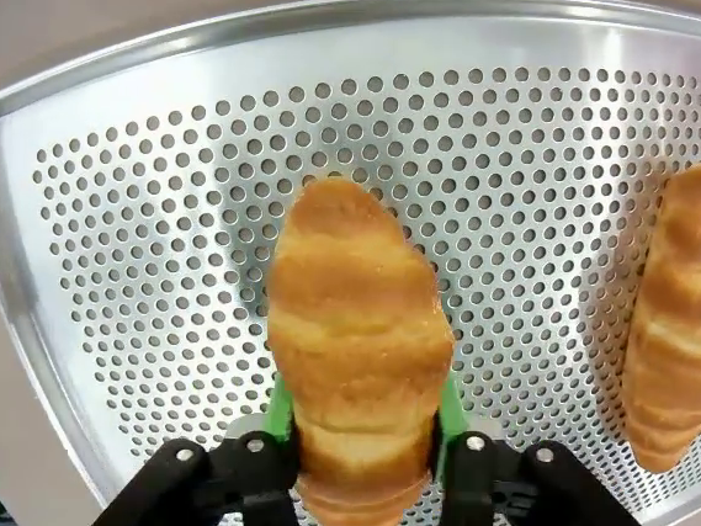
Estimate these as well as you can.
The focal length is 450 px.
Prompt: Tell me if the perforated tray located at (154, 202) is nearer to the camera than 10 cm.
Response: nope

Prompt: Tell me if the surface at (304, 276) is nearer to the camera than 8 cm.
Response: nope

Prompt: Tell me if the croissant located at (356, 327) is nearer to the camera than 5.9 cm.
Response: nope

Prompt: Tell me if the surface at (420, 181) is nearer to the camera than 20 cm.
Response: yep

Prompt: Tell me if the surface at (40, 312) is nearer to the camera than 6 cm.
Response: nope

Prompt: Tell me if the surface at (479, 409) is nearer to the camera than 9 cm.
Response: nope

